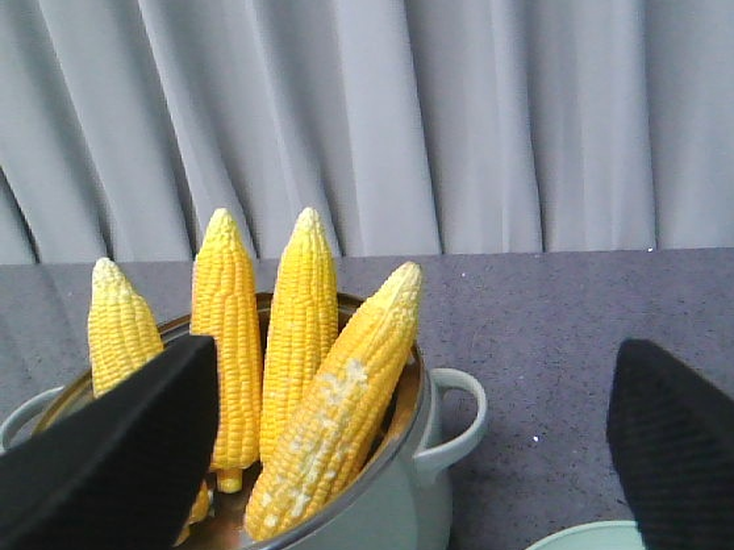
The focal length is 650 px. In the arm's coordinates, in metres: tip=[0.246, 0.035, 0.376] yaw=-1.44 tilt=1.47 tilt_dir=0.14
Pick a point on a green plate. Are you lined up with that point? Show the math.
Green plate: pixel (609, 538)
Spot straight below the gripper: below the picture
Offset right in the picture ≈ 0.084 m
Offset up in the picture ≈ 0.176 m
Picture right, in the arm's axes = (cos(yaw), sin(yaw)) = (cos(-1.44), sin(-1.44)) = (0.130, -0.991)
Picture up, in the arm's axes = (-sin(yaw), cos(yaw)) = (0.991, 0.130)
Move = offset right × picture right + offset up × picture up = 0.084 × (0.130, -0.991) + 0.176 × (0.991, 0.130) = (0.185, -0.060) m
Target = tip + move = (0.246, 0.035) + (0.185, -0.060) = (0.431, -0.025) m
Length of the move = √(0.185² + (-0.060)²) = 0.194 m
Lined up (within 0.02 m)? 0.194 ≥ 0.02, so no
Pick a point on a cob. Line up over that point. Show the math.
Cob: pixel (305, 317)
Spot straight below the gripper: below the picture
Offset right in the picture ≈ -0.092 m
Offset up in the picture ≈ 0.272 m
Picture right, in the arm's axes = (cos(yaw), sin(yaw)) = (cos(-1.44), sin(-1.44)) = (0.130, -0.991)
Picture up, in the arm's axes = (-sin(yaw), cos(yaw)) = (0.991, 0.130)
Move = offset right × picture right + offset up × picture up = -0.092 × (0.130, -0.991) + 0.272 × (0.991, 0.130) = (0.258, 0.127) m
Target = tip + move = (0.246, 0.035) + (0.258, 0.127) = (0.504, 0.162) m
Length of the move = √(0.258² + 0.127²) = 0.288 m
Lined up already (within 0.02 m)? 0.288 ≥ 0.02, so no
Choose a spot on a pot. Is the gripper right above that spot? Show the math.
Pot: pixel (392, 512)
Spot straight below the gripper: below the picture
Offset right in the picture ≈ -0.036 m
Offset up in the picture ≈ 0.141 m
Picture right, in the arm's axes = (cos(yaw), sin(yaw)) = (cos(-1.44), sin(-1.44)) = (0.130, -0.991)
Picture up, in the arm's axes = (-sin(yaw), cos(yaw)) = (0.991, 0.130)
Move = offset right × picture right + offset up × picture up = -0.036 × (0.130, -0.991) + 0.141 × (0.991, 0.130) = (0.135, 0.054) m
Target = tip + move = (0.246, 0.035) + (0.135, 0.054) = (0.381, 0.089) m
Length of the move = √(0.135² + 0.054²) = 0.145 m
Lined up (within 0.02 m)? 0.145 ≥ 0.02, so no
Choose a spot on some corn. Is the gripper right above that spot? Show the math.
Corn: pixel (325, 440)
Spot straight below the gripper: below the picture
Offset right in the picture ≈ -0.074 m
Offset up in the picture ≈ 0.183 m
Picture right, in the arm's axes = (cos(yaw), sin(yaw)) = (cos(-1.44), sin(-1.44)) = (0.130, -0.991)
Picture up, in the arm's axes = (-sin(yaw), cos(yaw)) = (0.991, 0.130)
Move = offset right × picture right + offset up × picture up = -0.074 × (0.130, -0.991) + 0.183 × (0.991, 0.130) = (0.172, 0.097) m
Target = tip + move = (0.246, 0.035) + (0.172, 0.097) = (0.418, 0.132) m
Length of the move = √(0.172² + 0.097²) = 0.197 m
Lined up (within 0.02 m)? 0.197 ≥ 0.02, so no
